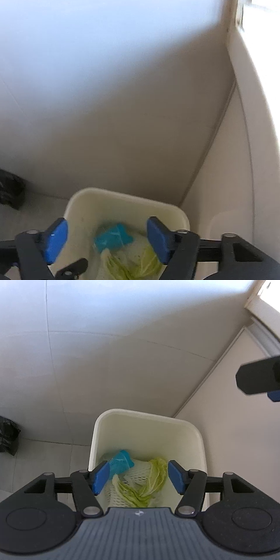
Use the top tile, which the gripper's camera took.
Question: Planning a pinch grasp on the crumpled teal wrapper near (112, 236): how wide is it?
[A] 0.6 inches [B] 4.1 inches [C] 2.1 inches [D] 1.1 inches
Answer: C

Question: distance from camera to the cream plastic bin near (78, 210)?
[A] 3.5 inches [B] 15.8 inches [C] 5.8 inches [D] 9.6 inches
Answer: B

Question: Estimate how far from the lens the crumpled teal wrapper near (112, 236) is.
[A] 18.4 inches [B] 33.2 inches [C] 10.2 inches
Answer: A

